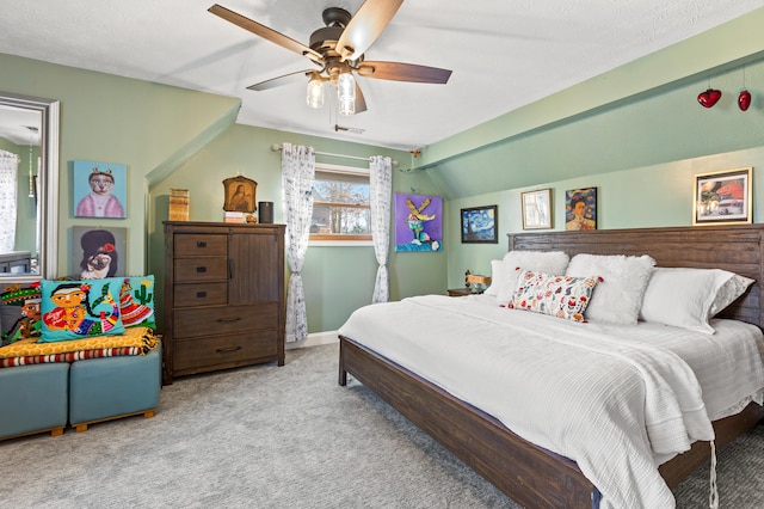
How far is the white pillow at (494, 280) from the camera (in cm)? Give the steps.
Edge pixels: (497, 259), (490, 295)
True size ≈ 35.7 cm
Size in the image = √((497 - 490)² + (295 - 259)²) = 37 px
Focal length ≈ 360 px
Depth = focal length × true size / size in the image = 360 × 35.7 / 37 = 347.4 cm
